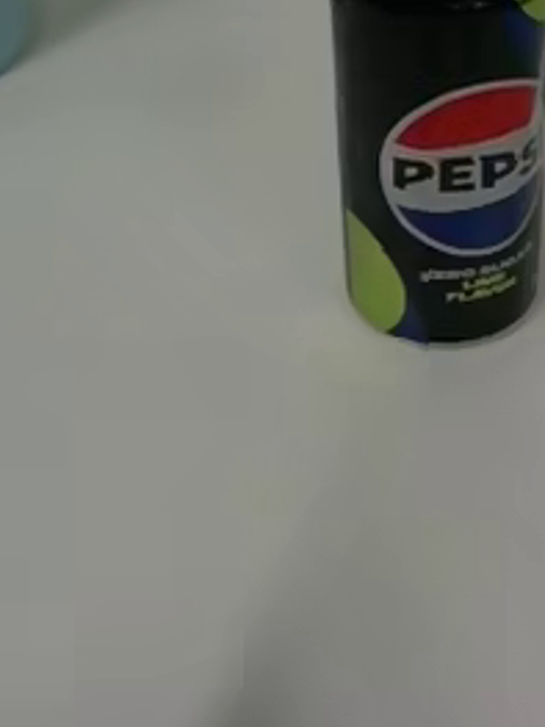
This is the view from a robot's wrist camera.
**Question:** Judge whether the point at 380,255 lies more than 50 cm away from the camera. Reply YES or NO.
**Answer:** NO.

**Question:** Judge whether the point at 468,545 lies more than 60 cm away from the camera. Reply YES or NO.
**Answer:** NO.

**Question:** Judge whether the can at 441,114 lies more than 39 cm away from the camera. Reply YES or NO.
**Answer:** NO.

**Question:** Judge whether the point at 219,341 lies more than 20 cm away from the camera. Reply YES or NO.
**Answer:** YES.

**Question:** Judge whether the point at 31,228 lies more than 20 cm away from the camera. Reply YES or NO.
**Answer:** YES.

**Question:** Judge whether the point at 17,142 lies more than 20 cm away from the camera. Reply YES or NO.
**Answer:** YES.

